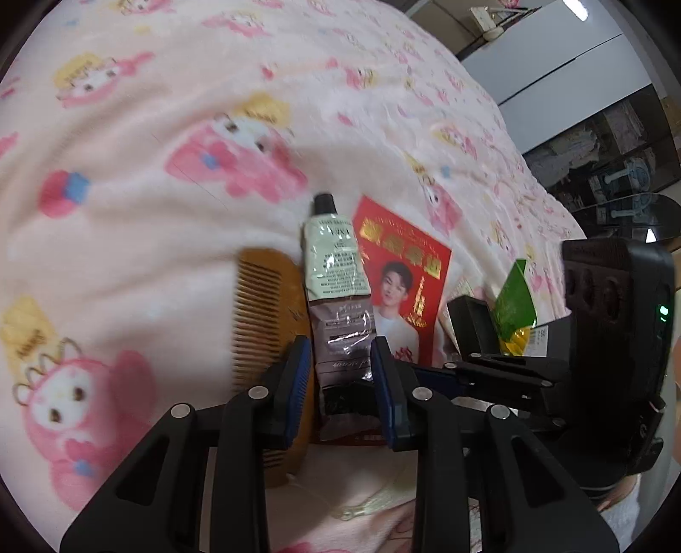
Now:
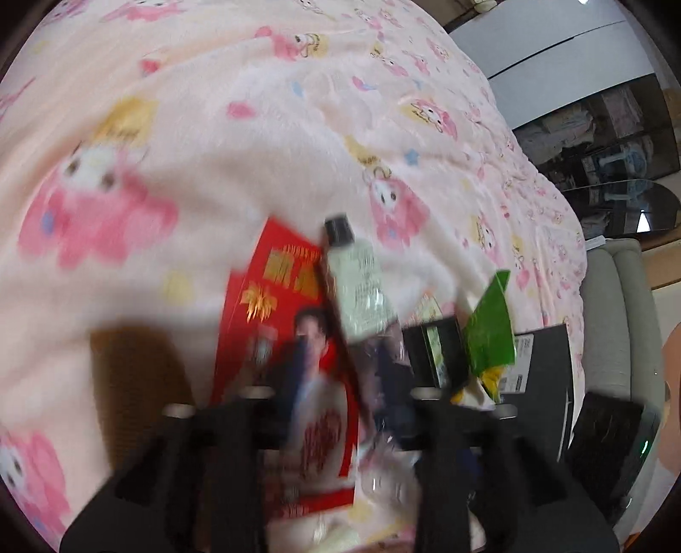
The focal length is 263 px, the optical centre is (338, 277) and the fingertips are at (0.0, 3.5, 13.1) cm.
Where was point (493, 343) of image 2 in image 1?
[518, 314]
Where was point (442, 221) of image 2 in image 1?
[471, 222]
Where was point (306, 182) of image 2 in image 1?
[390, 176]
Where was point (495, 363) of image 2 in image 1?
[521, 326]
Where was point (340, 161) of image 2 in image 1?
[406, 166]
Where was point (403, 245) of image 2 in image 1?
[446, 235]
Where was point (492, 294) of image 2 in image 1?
[514, 279]
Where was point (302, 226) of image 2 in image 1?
[388, 206]
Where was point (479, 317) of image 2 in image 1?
[505, 298]
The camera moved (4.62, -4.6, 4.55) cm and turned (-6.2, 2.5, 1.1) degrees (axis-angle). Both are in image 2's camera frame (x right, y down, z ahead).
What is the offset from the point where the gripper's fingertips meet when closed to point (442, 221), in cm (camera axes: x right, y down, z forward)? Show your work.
Same point in image 1: (471, 222)
Lens distortion: too large to triangulate
Depth by eye ≈ 23.6 cm
Right of the camera ≈ 10.1 cm
Down from the camera ≈ -5.5 cm
From the fingertips = (right, down, depth) - fingertips = (10.1, -5.5, 23.6) - (0.0, 3.5, 13.1) = (10.1, -9.0, 10.5) cm
Between the fingers? no
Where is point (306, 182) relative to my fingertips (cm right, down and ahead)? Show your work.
Same point in image 1: (390, 176)
Lens distortion: too large to triangulate
Depth by eye ≈ 13.7 cm
Right of the camera ≈ -1.8 cm
Down from the camera ≈ -5.3 cm
From the fingertips = (right, down, depth) - fingertips = (-1.8, -5.3, 13.7) - (0.0, 3.5, 13.1) = (-1.8, -8.8, 0.6) cm
Between the fingers? no
